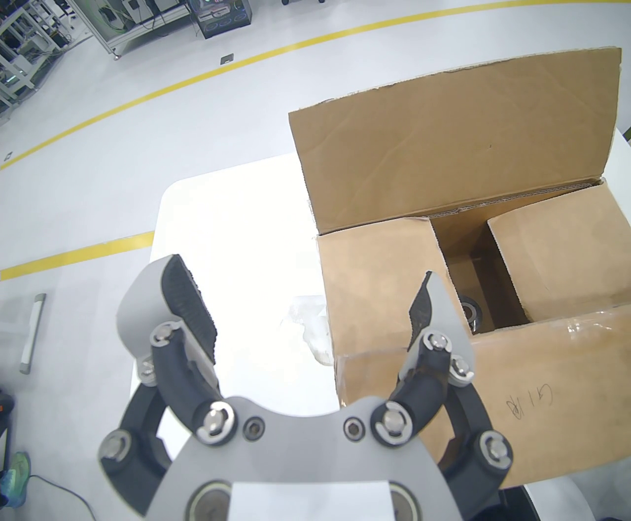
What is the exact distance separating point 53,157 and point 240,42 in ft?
6.425

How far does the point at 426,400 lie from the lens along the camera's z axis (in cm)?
6.7

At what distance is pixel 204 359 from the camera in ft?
0.282

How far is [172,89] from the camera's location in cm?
186.3

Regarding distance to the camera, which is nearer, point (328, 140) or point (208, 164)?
point (328, 140)

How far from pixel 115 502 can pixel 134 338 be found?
149.7cm

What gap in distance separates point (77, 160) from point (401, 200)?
2.684 m

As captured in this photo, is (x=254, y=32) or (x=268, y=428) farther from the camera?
(x=254, y=32)

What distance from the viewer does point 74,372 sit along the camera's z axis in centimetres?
113.8

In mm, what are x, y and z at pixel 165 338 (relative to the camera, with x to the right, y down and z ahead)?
(-46, 25, 75)

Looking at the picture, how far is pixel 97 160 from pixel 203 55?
49.96 inches

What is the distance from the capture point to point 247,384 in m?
0.379

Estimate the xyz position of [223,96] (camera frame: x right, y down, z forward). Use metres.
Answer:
(-0.621, -1.218, 1.678)

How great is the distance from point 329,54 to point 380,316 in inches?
80.99

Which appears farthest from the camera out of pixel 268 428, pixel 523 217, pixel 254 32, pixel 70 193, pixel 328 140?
pixel 254 32

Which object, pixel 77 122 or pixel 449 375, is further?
pixel 77 122

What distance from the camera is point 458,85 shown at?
185 mm

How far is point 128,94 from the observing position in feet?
6.602

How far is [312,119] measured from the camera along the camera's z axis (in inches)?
8.02

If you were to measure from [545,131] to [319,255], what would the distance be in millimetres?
245

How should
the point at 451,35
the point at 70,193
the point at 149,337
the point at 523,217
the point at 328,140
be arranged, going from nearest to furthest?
1. the point at 149,337
2. the point at 328,140
3. the point at 523,217
4. the point at 451,35
5. the point at 70,193

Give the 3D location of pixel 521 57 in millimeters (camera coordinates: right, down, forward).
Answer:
(180, -172, 174)

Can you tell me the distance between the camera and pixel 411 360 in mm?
85
